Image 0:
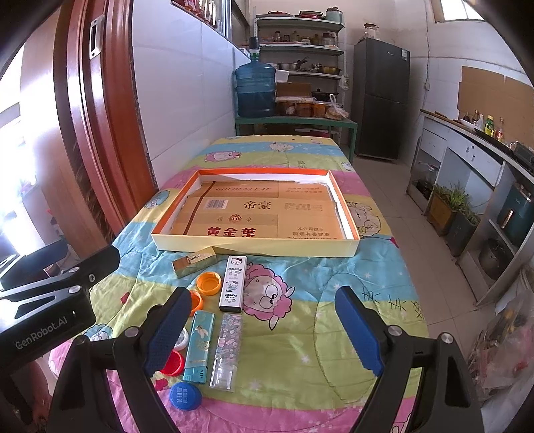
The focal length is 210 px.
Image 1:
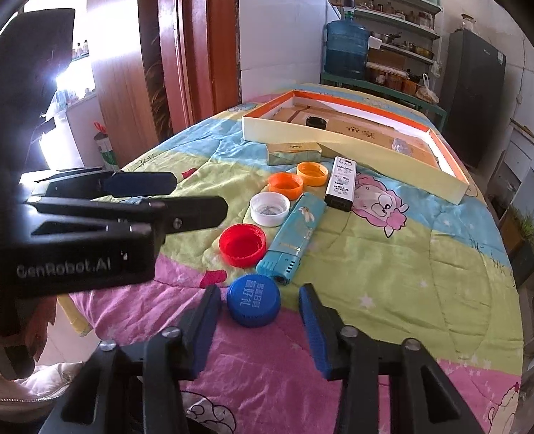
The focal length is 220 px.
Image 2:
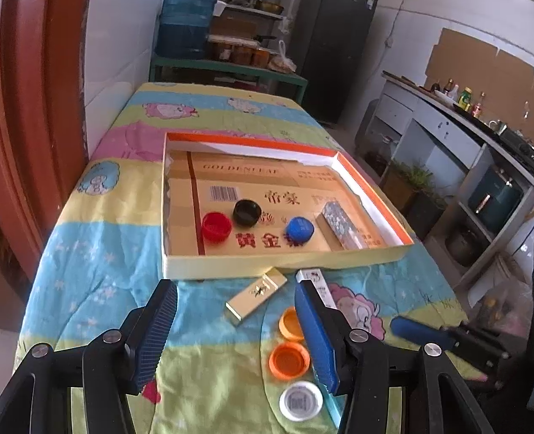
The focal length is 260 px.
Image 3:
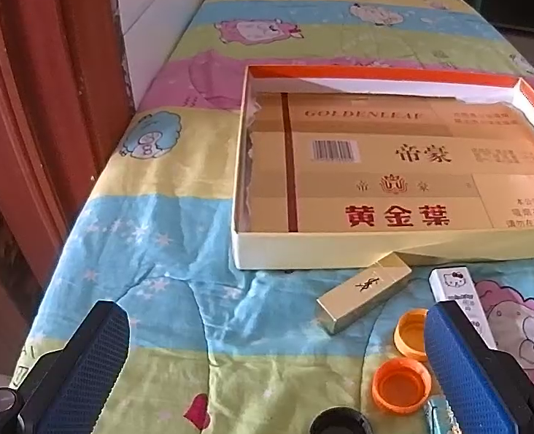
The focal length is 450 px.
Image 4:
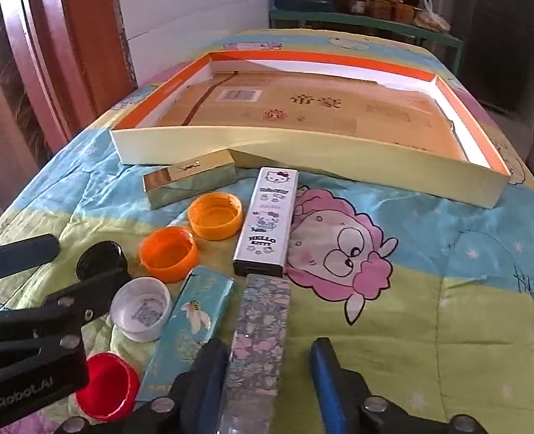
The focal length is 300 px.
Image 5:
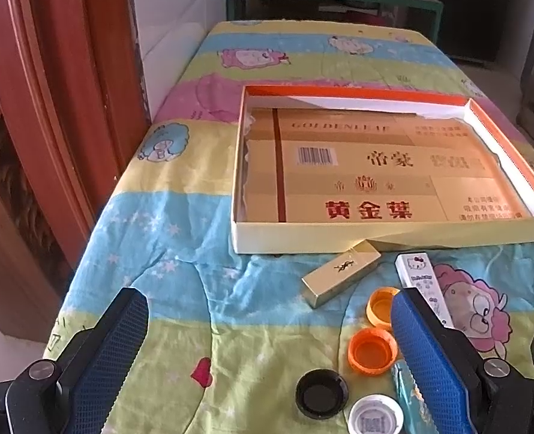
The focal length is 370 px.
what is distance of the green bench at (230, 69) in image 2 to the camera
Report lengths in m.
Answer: 1.126
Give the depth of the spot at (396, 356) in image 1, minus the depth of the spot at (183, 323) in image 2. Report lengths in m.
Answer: -0.123
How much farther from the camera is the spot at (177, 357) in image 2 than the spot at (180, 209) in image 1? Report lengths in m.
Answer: 0.060
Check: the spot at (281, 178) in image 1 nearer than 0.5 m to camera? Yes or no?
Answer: yes
